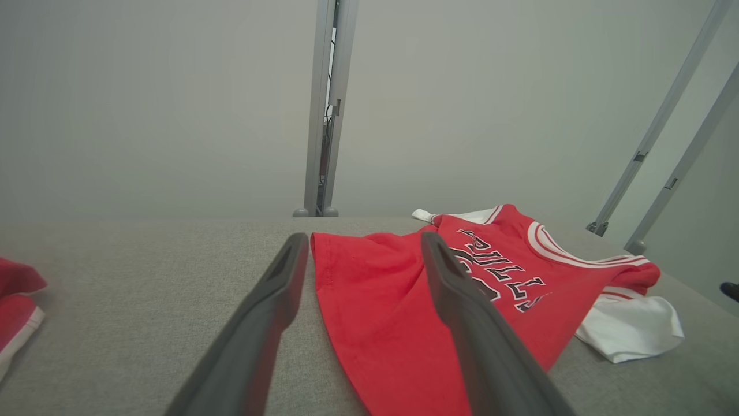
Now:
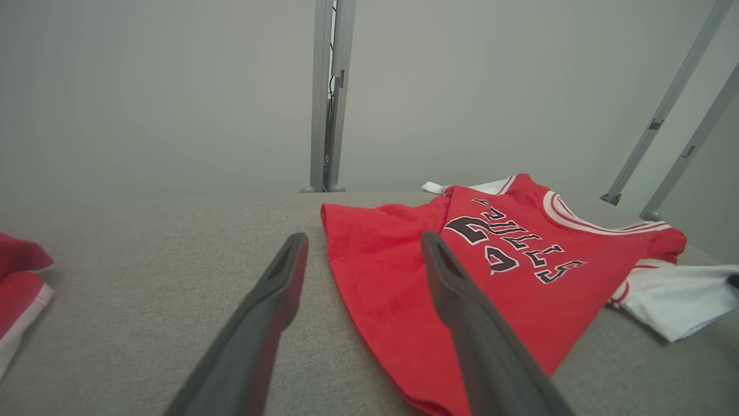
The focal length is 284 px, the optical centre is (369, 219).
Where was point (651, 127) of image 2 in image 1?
[636, 159]
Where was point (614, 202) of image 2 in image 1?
[601, 232]
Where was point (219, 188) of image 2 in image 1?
[214, 207]
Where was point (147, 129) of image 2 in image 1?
[146, 149]
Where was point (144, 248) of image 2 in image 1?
[136, 272]
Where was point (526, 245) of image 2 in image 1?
[509, 276]
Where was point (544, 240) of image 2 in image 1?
[526, 271]
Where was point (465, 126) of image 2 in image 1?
[456, 154]
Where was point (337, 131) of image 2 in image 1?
[332, 156]
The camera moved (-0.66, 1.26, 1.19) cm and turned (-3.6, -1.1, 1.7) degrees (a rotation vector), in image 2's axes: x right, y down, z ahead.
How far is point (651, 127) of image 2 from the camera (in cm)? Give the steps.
In image 1: (636, 159)
Lens distortion: too large to triangulate
Depth ≈ 86.8 cm
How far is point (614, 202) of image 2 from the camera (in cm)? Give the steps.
In image 1: (601, 232)
Lens distortion: too large to triangulate
Depth ≈ 101.3 cm
